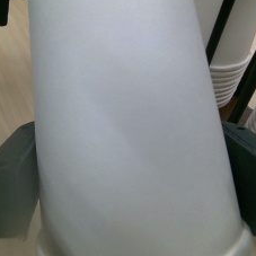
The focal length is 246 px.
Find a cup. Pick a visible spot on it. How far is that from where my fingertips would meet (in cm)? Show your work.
Where the fingertips would meet: pixel (127, 134), depth ≈ 11.2 cm
Cup: pixel (129, 125), depth ≈ 6.2 cm
Ahead = object depth - fingertip depth = 6.2 - 11.2 = -5.0 cm
Right of the fingertips ≈ -0.3 cm
Down from the fingertips ≈ -0.5 cm
Straight-line distance = √(ahead² + right² + down²) = √((-5.0)² + (-0.3)² + (-0.5)²) = 5.0 cm
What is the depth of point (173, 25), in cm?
6.6
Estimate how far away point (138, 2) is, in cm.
6.3
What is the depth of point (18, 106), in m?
0.228
